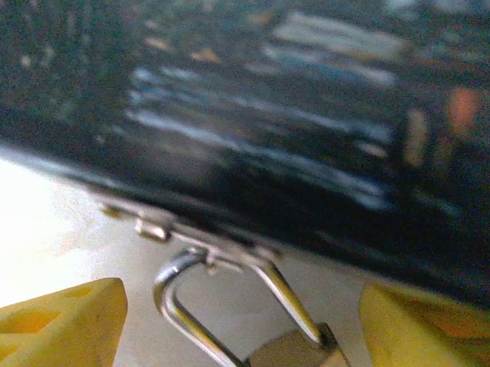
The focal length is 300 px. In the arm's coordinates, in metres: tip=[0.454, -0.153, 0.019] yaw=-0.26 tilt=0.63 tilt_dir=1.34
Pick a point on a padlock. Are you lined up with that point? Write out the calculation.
Padlock: pixel (310, 345)
Spot straight below the gripper: (249, 287)
Offset right in the image ≈ 0.017 m
Offset up in the image ≈ -0.012 m
Image right, in the arm's axes = (cos(yaw), sin(yaw)) = (cos(-0.26), sin(-0.26)) = (0.966, -0.257)
Image up, in the arm's axes = (-sin(yaw), cos(yaw)) = (0.257, 0.966)
Move = offset right × image right + offset up × image up = 0.017 × (0.966, -0.257) + (-0.012) × (0.257, 0.966) = (0.013, -0.016) m
New position = tip + move = (0.454, -0.153) + (0.013, -0.016) = (0.467, -0.169) m
Length of the move = √(0.013² + (-0.016)²) = 0.021 m
Lined up (within 0.02 m)? 0.021 ≥ 0.02, so no
